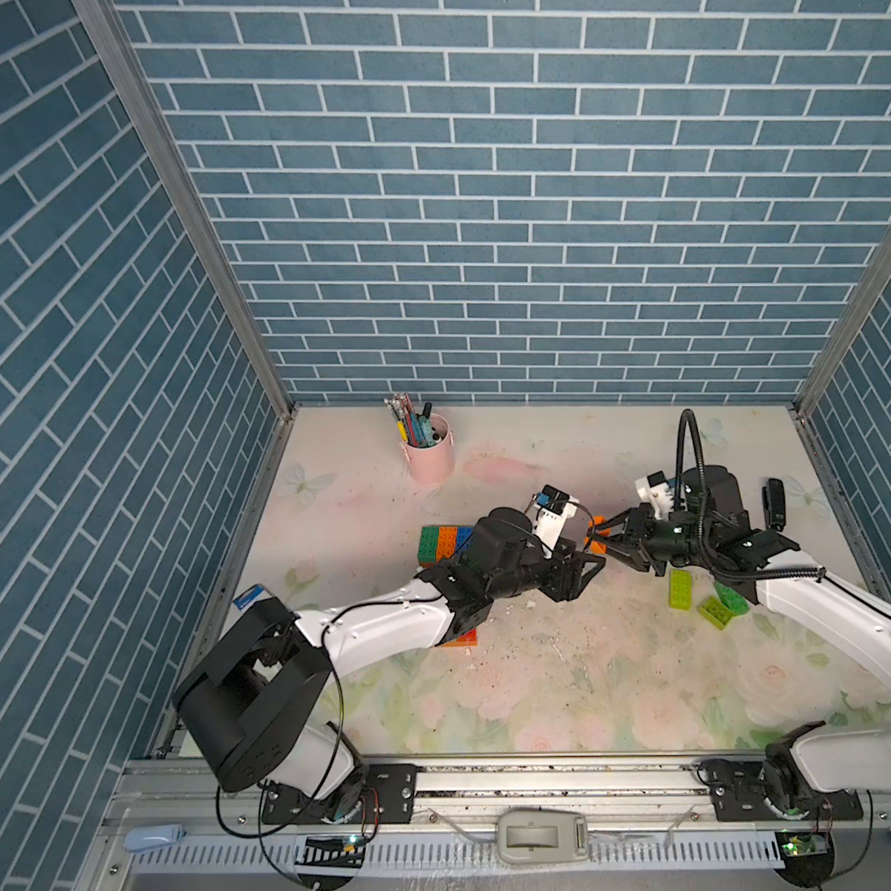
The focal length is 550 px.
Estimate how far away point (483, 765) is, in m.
0.781
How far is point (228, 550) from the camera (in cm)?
105.1
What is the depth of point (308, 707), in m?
0.452
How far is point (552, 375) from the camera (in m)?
1.212
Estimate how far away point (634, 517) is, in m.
0.768
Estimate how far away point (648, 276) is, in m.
1.023
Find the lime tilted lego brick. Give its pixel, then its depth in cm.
(712, 609), 91.2 cm
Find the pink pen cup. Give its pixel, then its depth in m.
(428, 465), 1.055 m
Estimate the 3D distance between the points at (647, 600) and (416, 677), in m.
0.403
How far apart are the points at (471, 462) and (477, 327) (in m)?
0.277
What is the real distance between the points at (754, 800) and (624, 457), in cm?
62.6
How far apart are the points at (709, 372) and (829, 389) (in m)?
0.264
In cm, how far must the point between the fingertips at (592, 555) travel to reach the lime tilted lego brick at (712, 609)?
25.6
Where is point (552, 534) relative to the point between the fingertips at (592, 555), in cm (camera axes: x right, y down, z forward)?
-6.3, -4.2, -7.6
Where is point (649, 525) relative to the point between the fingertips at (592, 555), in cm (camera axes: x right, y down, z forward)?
7.0, -5.4, -6.6
